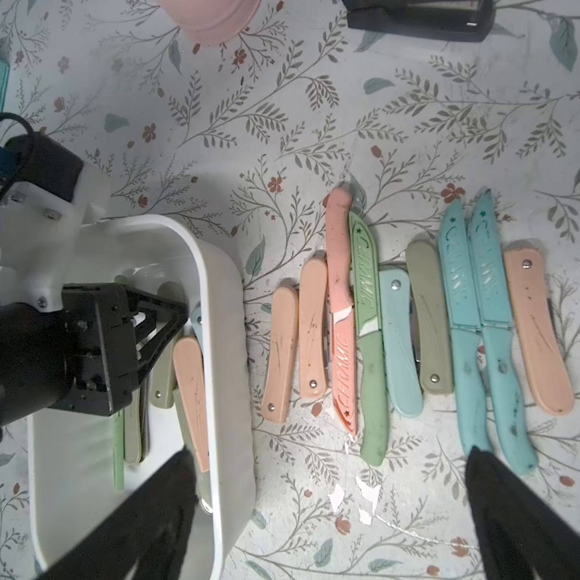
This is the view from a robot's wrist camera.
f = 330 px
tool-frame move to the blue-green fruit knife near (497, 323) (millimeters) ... 104 to the right, then 28 down, then 118 forward
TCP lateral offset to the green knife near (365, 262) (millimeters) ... 20 to the right
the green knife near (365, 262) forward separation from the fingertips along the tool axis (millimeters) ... 160
